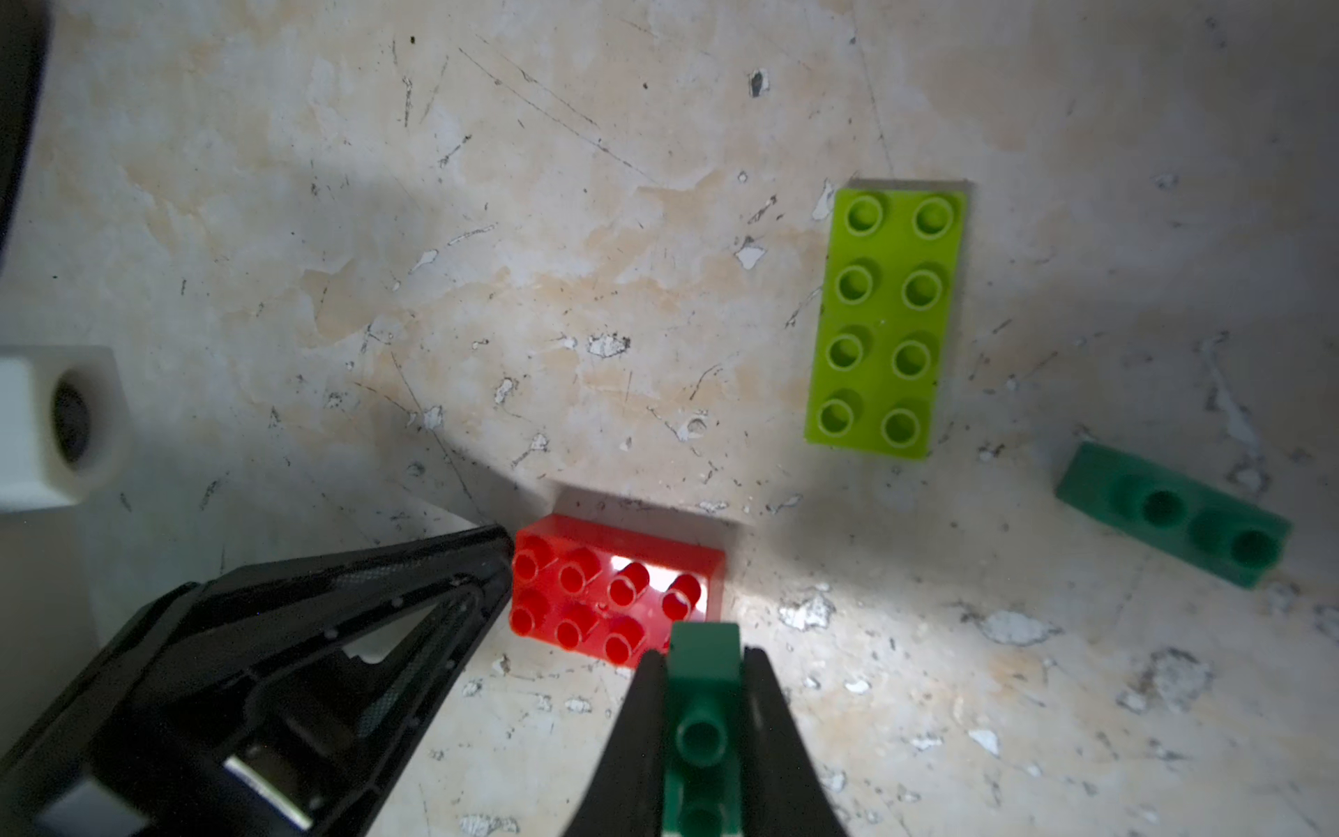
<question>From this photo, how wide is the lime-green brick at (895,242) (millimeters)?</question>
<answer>Roughly 30 mm</answer>
